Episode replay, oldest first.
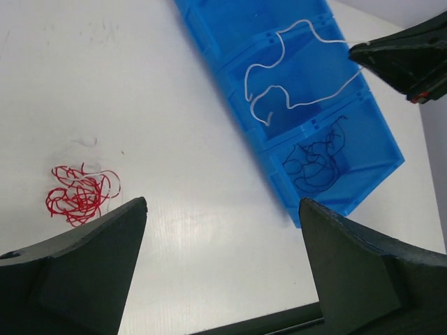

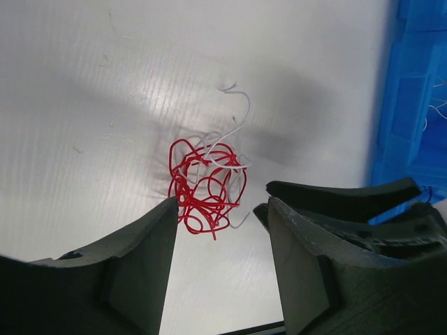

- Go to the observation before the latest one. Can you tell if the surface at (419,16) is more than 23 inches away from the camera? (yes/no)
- yes
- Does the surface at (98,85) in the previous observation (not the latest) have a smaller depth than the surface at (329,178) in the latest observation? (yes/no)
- no
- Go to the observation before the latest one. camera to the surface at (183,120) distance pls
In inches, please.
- 18 inches
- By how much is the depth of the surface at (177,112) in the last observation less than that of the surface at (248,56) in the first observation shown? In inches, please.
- 8 inches
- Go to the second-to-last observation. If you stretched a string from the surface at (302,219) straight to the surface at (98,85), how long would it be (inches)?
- 15 inches
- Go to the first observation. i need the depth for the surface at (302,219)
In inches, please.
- 6 inches
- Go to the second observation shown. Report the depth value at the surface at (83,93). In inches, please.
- 7 inches
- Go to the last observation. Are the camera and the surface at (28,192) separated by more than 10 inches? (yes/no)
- no
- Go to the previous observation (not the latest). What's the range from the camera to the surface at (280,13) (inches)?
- 22 inches
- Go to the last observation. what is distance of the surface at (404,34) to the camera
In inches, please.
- 11 inches
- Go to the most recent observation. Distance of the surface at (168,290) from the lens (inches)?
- 11 inches
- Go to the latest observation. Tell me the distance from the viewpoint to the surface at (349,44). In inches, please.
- 11 inches
